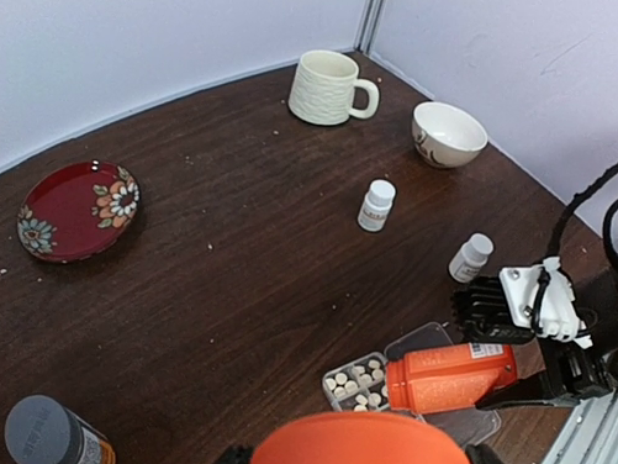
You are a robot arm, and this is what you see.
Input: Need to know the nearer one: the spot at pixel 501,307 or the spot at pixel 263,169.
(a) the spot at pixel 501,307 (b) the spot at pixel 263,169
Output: a
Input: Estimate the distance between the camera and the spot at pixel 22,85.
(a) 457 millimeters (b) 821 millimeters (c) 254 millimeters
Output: a
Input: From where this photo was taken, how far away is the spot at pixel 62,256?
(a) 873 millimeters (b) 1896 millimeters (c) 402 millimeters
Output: c
